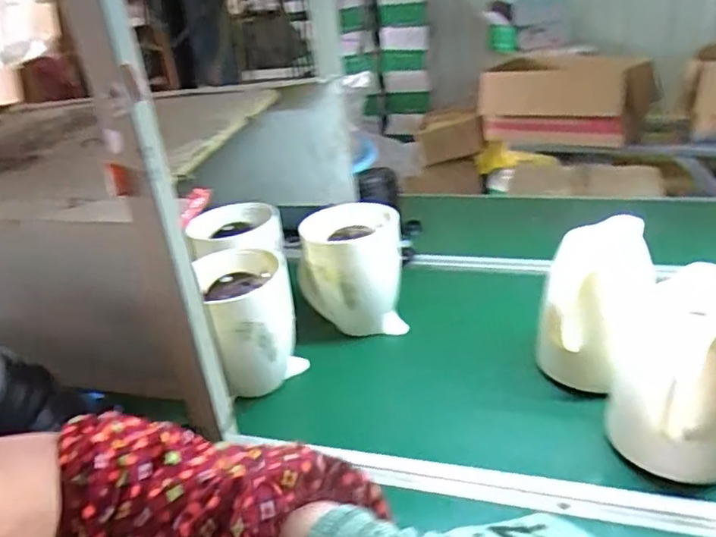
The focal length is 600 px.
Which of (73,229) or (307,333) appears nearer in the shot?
(73,229)

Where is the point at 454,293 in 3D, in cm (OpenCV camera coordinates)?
(18.3, 4.8, 113.7)

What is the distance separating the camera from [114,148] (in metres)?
0.60

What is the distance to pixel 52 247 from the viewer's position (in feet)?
2.45

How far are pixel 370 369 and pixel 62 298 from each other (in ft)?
1.68

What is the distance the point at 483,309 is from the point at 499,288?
7.8 cm

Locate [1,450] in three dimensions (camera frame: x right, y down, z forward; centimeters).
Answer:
(-18.3, 9.4, 30.8)

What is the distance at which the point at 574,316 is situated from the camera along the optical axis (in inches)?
29.27

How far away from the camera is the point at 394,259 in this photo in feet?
3.13

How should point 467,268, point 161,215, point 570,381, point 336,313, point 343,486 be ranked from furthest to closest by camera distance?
1. point 467,268
2. point 336,313
3. point 570,381
4. point 161,215
5. point 343,486

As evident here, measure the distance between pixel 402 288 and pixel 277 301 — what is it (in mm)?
324

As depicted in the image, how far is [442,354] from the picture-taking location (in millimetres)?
1032

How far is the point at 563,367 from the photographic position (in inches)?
31.97

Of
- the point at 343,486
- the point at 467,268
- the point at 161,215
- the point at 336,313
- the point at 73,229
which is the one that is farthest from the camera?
the point at 467,268

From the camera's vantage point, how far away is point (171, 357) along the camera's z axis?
2.547 feet

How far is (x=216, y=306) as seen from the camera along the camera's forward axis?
78.9 centimetres

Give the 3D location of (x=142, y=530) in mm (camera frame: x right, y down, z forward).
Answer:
(-101, 123, 282)

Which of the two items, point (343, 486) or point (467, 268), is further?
point (467, 268)

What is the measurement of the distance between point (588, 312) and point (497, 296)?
40.1 centimetres

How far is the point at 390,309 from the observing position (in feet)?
3.28

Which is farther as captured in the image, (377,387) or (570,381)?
(377,387)

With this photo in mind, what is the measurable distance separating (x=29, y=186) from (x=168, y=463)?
0.70 metres

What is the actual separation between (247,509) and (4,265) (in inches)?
26.72
